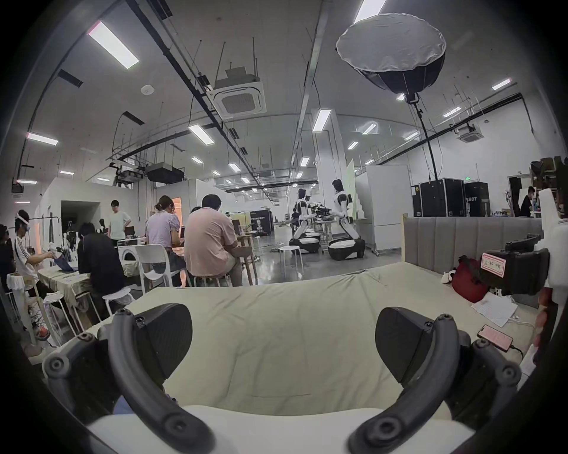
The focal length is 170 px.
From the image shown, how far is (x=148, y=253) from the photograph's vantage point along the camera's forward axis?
1.275 meters

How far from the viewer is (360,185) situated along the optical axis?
3381mm

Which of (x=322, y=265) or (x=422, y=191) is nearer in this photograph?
(x=322, y=265)

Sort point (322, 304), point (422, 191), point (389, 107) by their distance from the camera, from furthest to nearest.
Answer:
point (389, 107)
point (422, 191)
point (322, 304)

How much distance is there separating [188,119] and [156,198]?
3783mm

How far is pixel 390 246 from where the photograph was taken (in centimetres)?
290.2

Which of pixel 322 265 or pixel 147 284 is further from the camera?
pixel 322 265

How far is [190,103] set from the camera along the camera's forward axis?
305.4 centimetres

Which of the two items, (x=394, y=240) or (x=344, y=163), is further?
(x=344, y=163)

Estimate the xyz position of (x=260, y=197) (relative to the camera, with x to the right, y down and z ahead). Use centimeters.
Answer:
(-99.6, -126.3, 694.8)

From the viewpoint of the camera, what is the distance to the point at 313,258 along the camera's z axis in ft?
11.024

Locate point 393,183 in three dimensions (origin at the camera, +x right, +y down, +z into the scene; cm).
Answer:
(212.6, -85.3, 277.7)

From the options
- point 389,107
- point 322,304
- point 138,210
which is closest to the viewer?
point 322,304

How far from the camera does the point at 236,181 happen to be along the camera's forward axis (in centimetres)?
708.6

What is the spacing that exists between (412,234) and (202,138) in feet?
15.949

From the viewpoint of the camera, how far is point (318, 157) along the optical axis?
560.1cm

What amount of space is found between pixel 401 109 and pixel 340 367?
24.071 feet

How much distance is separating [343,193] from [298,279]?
5.594 feet

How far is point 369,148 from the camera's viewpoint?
5851 millimetres

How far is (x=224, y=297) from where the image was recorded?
86.7 centimetres

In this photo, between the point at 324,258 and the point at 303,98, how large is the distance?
13.284ft

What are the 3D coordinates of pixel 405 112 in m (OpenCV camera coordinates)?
(4.560, -4.353, 4.269)

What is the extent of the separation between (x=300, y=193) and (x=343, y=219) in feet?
4.414
